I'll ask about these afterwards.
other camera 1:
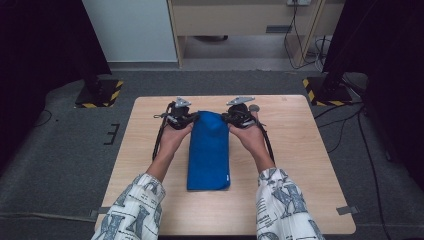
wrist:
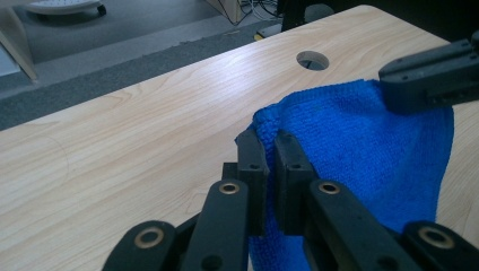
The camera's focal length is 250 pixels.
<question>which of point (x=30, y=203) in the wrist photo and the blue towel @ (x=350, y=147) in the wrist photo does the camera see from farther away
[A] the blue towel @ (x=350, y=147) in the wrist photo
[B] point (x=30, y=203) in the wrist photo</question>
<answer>B</answer>
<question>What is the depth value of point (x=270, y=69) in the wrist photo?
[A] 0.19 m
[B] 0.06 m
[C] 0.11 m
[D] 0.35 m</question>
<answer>D</answer>
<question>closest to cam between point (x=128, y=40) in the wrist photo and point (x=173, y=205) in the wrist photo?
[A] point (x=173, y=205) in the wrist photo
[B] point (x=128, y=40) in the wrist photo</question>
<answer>A</answer>
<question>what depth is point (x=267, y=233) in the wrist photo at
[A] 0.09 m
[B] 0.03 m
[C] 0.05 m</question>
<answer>A</answer>
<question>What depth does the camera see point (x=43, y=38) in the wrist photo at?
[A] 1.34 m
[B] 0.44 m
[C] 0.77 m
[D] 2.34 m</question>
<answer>A</answer>
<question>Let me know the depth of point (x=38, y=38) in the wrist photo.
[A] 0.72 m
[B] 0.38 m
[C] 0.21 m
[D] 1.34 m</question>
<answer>D</answer>
